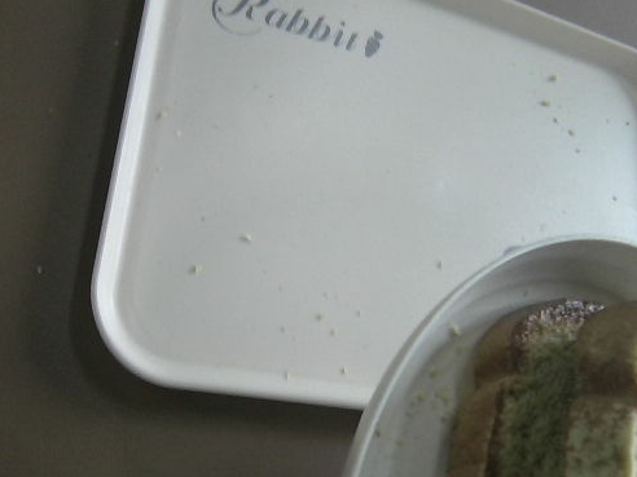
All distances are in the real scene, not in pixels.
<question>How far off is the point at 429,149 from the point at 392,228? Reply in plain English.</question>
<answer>It comes to 4.9 cm.</answer>
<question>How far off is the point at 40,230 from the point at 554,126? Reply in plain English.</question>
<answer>It comes to 27.0 cm.</answer>
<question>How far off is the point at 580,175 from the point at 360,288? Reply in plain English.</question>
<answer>It comes to 15.5 cm.</answer>
